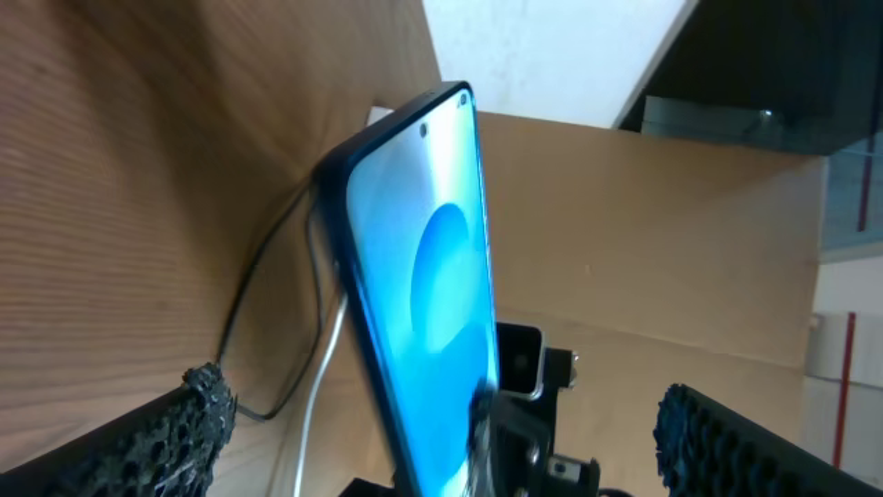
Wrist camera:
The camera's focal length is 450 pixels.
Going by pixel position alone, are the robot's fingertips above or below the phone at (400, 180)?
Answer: Below.
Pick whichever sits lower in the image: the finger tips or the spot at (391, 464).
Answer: The spot at (391, 464).
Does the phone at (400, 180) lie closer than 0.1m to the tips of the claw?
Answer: Yes.
